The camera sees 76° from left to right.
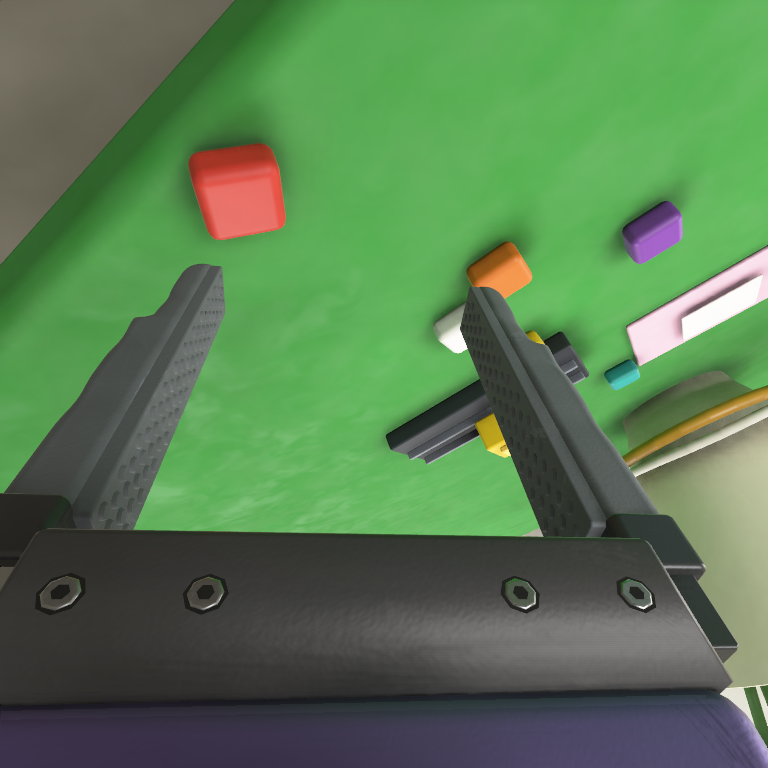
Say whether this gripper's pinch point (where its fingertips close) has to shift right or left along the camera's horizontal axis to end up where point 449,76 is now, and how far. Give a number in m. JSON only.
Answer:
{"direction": "right", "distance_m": 0.038}

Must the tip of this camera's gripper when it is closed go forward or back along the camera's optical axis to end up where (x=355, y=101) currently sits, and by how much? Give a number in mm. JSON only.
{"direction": "forward", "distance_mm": 20}

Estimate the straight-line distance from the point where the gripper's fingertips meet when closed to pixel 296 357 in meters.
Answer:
0.15

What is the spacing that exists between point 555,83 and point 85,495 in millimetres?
229

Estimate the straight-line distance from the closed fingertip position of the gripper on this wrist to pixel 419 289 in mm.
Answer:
138

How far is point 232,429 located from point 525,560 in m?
0.33

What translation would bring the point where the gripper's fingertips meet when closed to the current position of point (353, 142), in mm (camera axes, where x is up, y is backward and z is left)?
(70, -34, 0)

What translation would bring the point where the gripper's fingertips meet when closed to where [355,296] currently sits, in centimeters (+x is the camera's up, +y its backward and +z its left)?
(2.2, -11.6, 0.4)

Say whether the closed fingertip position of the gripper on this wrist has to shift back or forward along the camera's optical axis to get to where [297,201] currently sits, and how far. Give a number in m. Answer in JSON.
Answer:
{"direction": "forward", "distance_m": 0.049}

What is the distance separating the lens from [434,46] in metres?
0.18

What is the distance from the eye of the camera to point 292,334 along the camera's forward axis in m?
0.29

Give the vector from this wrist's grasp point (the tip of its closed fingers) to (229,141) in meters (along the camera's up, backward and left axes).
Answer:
(0.062, -0.017, 0.045)

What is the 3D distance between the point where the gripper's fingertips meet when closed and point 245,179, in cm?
6.1

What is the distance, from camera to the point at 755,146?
11.34 inches

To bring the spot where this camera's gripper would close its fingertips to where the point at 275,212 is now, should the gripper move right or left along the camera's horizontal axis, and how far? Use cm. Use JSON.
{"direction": "left", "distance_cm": 3.1}

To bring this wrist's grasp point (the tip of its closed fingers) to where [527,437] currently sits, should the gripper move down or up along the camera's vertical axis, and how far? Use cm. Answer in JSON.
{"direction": "down", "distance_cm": 4.1}

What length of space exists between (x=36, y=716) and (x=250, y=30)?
0.627ft

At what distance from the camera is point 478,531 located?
116.2cm

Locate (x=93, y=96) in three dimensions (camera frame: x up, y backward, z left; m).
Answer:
(0.473, -0.803, 0.477)

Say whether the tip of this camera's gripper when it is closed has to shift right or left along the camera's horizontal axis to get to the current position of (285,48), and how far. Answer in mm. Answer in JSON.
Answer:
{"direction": "left", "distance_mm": 21}
